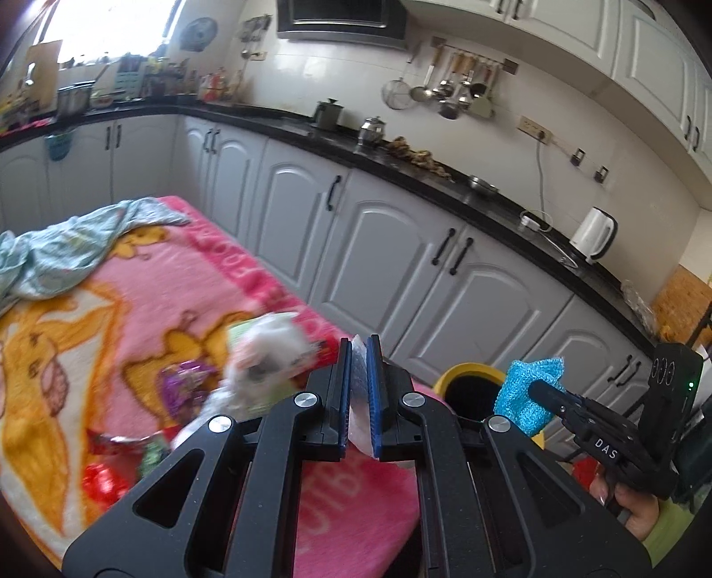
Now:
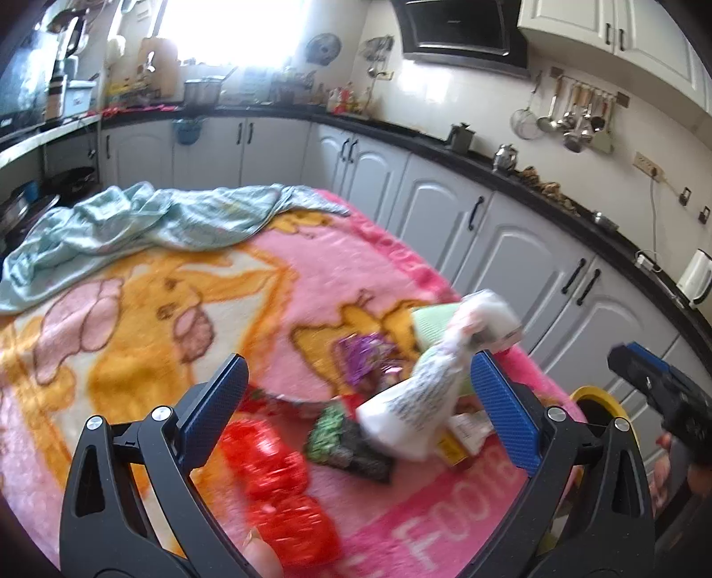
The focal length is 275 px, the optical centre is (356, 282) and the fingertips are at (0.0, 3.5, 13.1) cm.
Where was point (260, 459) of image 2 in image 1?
[102, 497]
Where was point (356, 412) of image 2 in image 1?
[171, 445]
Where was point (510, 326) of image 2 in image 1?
[295, 353]
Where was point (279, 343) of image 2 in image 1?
[114, 383]
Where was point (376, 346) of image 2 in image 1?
[188, 376]
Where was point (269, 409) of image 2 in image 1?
[110, 450]
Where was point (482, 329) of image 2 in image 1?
[260, 361]
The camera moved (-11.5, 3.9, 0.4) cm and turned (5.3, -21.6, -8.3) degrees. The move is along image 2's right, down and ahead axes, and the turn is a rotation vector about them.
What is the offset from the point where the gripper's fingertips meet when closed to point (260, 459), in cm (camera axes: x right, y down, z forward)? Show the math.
Match in image 1: (102, 497)
Lens distortion: too large to triangulate
Depth ≈ 13.6 cm
Right of the camera ≈ -5.9 cm
Down from the camera ≈ 10.9 cm
From the fingertips = (right, down, depth) - fingertips = (-5.9, 10.9, 13.6) - (0.0, 3.5, 13.1) = (-5.9, 7.4, 0.5) cm
Would the fingertips close on that exact spot? no
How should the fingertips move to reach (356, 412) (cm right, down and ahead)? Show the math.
Match in image 1: (171, 445)
Lens distortion: too large to triangulate
Depth ≈ 21.1 cm
Right of the camera ≈ 0.0 cm
Down from the camera ≈ 10.8 cm
From the fingertips = (right, down, depth) - fingertips = (0.0, 10.8, 21.1) - (0.0, 3.5, 13.1) = (0.0, 7.3, 8.0) cm
Would the fingertips close on that exact spot? no
